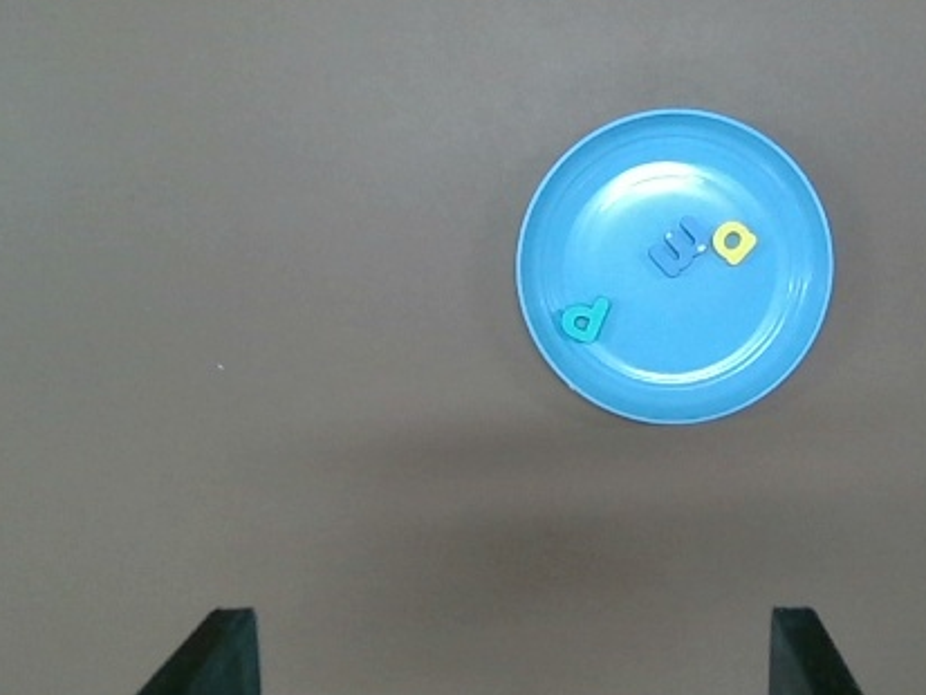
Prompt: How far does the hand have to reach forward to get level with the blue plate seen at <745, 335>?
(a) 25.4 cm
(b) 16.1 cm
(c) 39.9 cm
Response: c

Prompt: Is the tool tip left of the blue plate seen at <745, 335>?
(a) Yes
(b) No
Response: a

